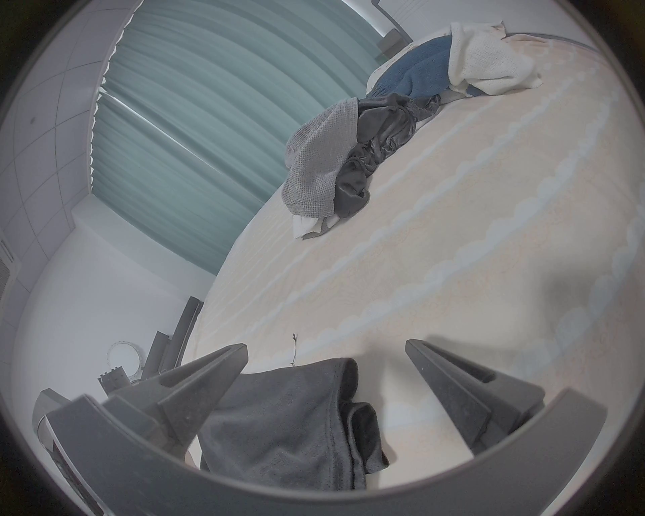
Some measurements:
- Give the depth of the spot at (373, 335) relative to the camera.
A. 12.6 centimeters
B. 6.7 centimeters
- A
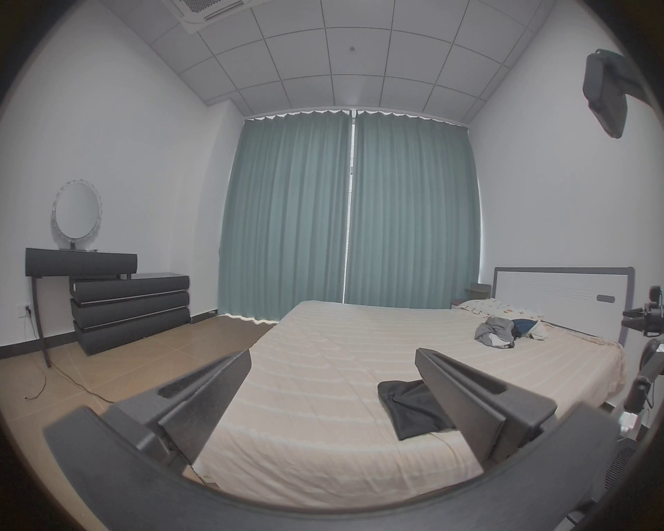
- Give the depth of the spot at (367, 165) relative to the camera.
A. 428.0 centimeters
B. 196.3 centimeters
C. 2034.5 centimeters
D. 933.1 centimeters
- B
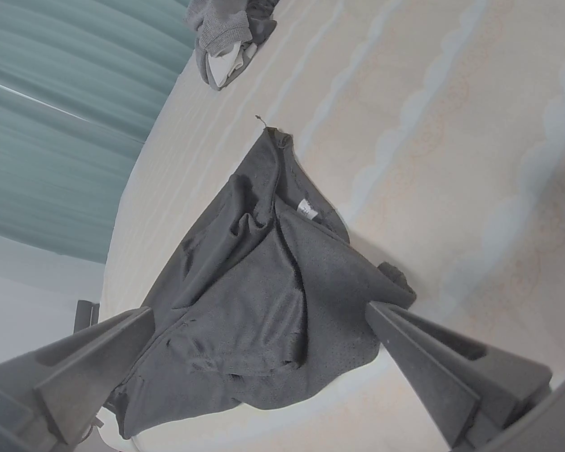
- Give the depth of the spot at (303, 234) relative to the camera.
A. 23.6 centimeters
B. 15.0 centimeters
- B
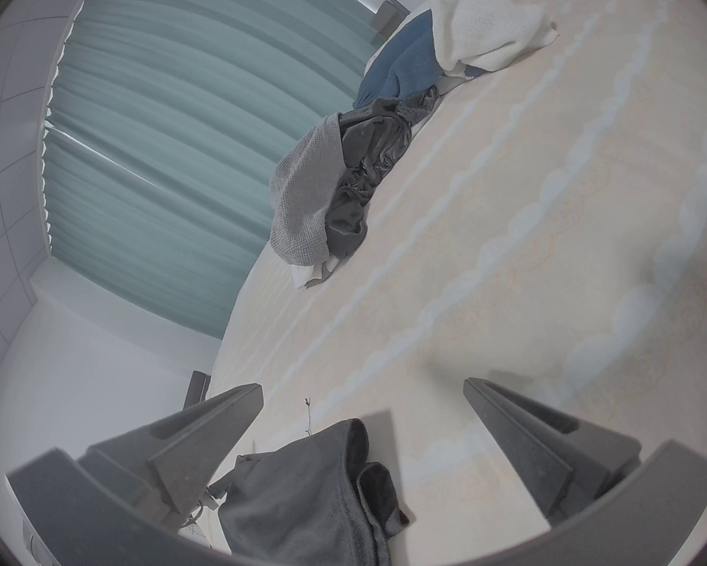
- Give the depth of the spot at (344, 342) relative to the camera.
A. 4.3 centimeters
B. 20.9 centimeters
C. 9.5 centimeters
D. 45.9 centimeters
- B
